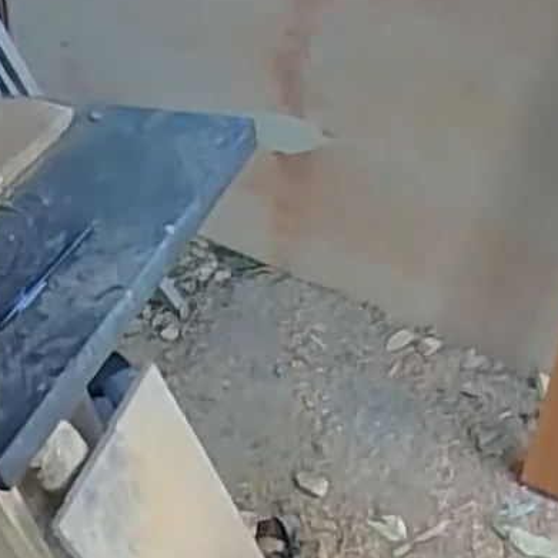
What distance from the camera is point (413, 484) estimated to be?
5.570 feet

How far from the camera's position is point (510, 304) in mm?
1950

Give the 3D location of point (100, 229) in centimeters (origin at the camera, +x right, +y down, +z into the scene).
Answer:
(-17.4, -4.7, 91.5)

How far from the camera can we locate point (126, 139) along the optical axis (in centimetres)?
105.7

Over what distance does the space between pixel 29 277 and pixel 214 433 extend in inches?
42.17

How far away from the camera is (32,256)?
2.967 ft

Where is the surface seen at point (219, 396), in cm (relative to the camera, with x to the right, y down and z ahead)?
(-12.9, 25.4, 197.8)

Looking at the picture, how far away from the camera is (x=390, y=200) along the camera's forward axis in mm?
2089

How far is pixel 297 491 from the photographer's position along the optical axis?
171.3 cm

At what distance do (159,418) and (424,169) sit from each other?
40.10 inches

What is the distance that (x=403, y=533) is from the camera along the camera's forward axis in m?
1.605

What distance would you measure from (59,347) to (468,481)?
42.76 inches

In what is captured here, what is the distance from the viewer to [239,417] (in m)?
1.907

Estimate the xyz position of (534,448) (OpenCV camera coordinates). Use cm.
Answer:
(47.2, 31.5, 168.9)

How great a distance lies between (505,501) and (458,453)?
0.159 m

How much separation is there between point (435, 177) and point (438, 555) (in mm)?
831

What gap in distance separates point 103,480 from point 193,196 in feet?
1.281

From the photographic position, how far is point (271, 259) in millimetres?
2305
